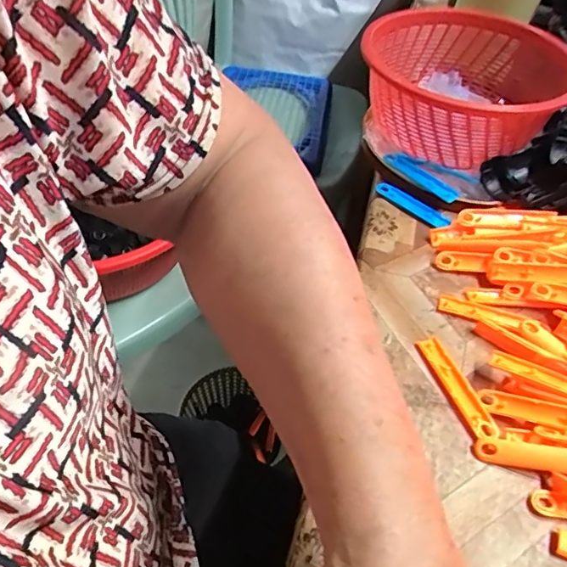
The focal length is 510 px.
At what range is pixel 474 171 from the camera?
44.3 cm

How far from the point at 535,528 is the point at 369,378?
156 mm

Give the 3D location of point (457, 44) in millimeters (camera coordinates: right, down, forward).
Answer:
(175, -241, 536)

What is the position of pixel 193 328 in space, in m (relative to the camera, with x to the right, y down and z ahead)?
(-0.217, 0.108, 1.211)

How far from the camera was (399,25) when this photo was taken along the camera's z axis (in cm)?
47.8

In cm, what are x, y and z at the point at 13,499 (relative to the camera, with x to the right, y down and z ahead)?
(-9.3, 7.4, 16.9)

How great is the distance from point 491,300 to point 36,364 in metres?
0.31

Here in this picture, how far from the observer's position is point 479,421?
1.010 ft

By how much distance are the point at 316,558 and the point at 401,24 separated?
44.7 centimetres

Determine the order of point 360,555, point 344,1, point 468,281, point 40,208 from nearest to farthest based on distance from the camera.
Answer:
1. point 360,555
2. point 40,208
3. point 468,281
4. point 344,1

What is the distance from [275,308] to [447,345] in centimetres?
17.4

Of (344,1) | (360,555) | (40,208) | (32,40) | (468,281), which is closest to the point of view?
(360,555)

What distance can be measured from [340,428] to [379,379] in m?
0.03

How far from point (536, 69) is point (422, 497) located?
0.47 meters

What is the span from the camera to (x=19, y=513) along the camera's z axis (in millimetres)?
175

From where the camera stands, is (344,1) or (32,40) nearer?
(32,40)

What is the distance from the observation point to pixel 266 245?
0.785 ft

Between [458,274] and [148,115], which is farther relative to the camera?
[458,274]

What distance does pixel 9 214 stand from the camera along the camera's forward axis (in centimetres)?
18.0

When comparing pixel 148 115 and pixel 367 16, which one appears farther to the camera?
pixel 367 16

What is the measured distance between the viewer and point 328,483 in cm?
17.9

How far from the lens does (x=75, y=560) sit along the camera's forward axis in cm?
21.3

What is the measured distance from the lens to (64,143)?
0.21 m
